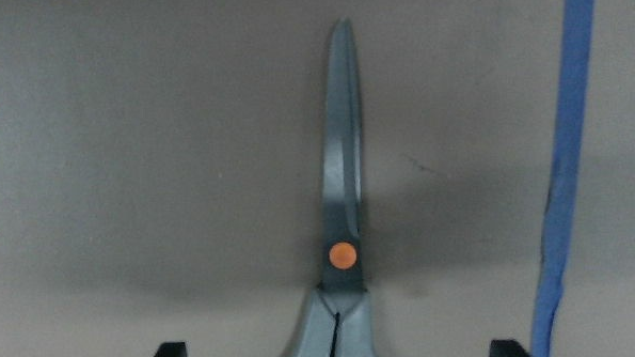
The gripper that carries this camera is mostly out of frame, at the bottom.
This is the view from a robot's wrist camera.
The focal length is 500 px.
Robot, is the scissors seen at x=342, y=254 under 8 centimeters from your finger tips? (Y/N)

Y.

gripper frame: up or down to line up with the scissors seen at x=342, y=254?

Up.

